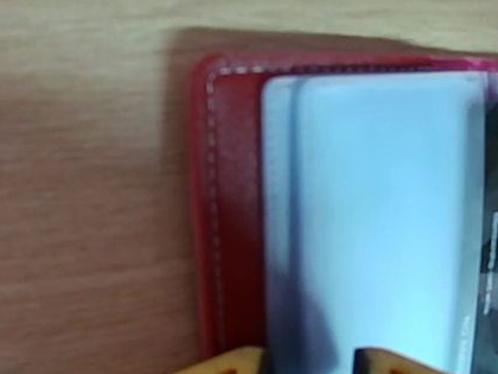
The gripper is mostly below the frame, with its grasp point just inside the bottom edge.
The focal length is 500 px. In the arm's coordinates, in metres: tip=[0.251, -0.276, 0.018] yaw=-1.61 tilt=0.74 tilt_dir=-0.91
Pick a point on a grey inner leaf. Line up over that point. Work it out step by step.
Grey inner leaf: pixel (381, 224)
Where the gripper would land: (309, 360)
Error right in the picture: about 0.017 m
Error up in the picture: about 0.027 m
Picture right, in the arm's axes = (cos(yaw), sin(yaw)) = (cos(-1.61), sin(-1.61)) = (-0.039, -0.999)
Picture up, in the arm's axes = (-sin(yaw), cos(yaw)) = (0.999, -0.039)
Move = error right * picture right + error up * picture up = 0.017 * (-0.039, -0.999) + 0.027 * (0.999, -0.039) = (0.026, -0.018) m
Target = tip + move = (0.251, -0.276) + (0.026, -0.018) = (0.277, -0.294) m
Distance to move = sqrt(0.026^2 + (-0.018)^2) = 0.032 m
Lined up before the move (within 0.02 m)? 0.032 >= 0.02, so no
